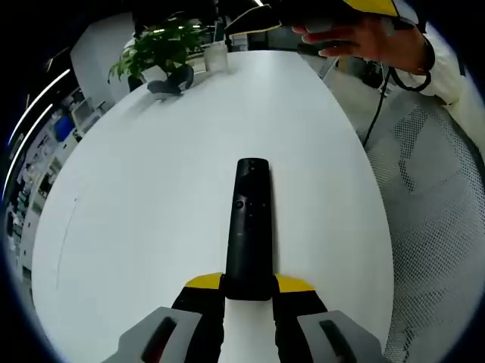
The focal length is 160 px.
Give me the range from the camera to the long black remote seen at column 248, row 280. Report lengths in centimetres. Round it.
It's roughly 11 centimetres from the lens.

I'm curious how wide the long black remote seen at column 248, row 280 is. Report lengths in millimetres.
Something like 34 millimetres.

